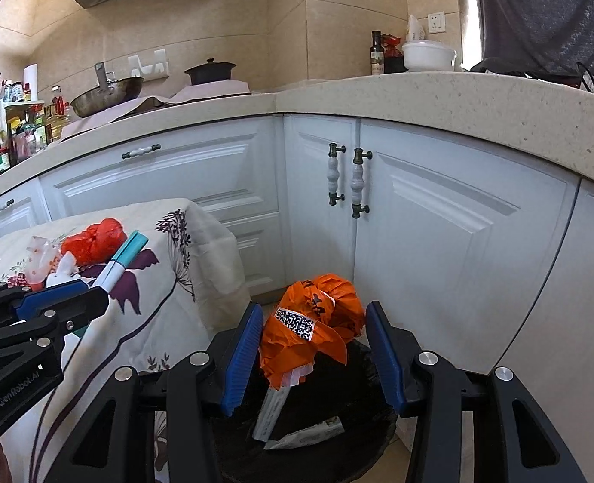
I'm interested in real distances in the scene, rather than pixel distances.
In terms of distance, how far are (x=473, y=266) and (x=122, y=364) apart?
0.371 m

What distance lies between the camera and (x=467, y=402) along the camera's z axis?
57mm

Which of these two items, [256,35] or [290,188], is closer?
[290,188]

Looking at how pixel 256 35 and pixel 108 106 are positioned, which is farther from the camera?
pixel 256 35

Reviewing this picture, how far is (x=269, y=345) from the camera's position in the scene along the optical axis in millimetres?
107

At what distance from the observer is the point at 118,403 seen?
5.2 cm

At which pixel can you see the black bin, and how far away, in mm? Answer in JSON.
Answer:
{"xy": [306, 451], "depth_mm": 316}

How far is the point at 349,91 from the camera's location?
0.346m

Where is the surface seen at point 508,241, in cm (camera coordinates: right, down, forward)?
(20.5, 0.0, 19.8)

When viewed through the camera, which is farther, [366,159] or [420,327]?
[366,159]

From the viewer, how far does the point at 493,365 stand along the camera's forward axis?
226mm

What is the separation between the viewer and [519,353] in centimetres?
19.0

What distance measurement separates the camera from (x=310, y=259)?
772 millimetres

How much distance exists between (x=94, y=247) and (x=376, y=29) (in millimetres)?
1052

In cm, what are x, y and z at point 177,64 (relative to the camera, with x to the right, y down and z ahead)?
(-56.8, -81.1, 93.4)

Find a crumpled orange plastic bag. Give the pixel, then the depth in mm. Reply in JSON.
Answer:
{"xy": [314, 322], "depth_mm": 106}

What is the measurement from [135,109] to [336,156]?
1.964ft

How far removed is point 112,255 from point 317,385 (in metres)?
0.361

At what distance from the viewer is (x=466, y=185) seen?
0.235m
